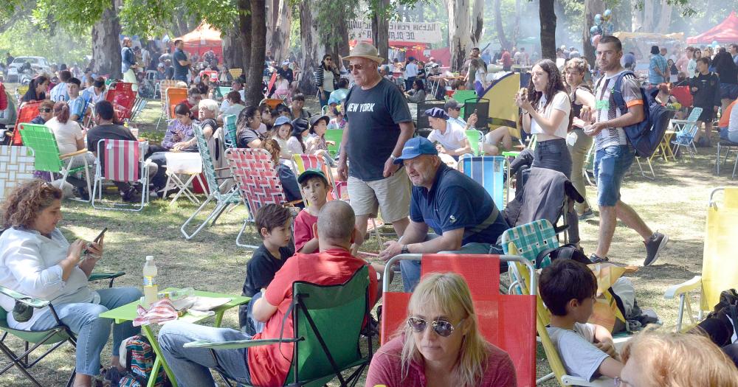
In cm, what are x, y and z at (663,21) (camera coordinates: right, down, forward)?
(2398, -1402, 6844)

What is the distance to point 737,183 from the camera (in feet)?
39.9

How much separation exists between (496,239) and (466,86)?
749 inches

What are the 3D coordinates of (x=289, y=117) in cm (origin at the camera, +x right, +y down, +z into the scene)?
(-117, -112, 1233)

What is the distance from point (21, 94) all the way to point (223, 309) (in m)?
18.1

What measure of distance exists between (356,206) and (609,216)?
204 cm

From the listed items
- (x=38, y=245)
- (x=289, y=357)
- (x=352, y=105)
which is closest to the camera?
(x=289, y=357)

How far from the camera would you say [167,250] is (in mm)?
7809

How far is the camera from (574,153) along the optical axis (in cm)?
852

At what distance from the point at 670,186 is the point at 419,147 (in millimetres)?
8204

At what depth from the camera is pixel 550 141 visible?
7.09 m

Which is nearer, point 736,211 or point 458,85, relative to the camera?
point 736,211

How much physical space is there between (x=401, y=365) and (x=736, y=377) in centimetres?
108

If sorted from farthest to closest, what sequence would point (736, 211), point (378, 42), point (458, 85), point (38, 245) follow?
1. point (378, 42)
2. point (458, 85)
3. point (736, 211)
4. point (38, 245)

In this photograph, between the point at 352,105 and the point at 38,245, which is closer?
the point at 38,245

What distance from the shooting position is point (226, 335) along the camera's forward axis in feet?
12.2

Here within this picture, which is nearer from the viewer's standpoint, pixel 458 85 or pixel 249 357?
pixel 249 357

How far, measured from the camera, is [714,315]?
390cm

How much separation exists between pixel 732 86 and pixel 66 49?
206 ft

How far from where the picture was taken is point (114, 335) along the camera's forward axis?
436cm

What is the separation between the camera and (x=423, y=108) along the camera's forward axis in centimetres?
1396

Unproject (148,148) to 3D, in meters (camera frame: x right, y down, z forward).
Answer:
(-2.81, -0.57, 10.71)

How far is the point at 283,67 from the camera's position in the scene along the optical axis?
24266 mm
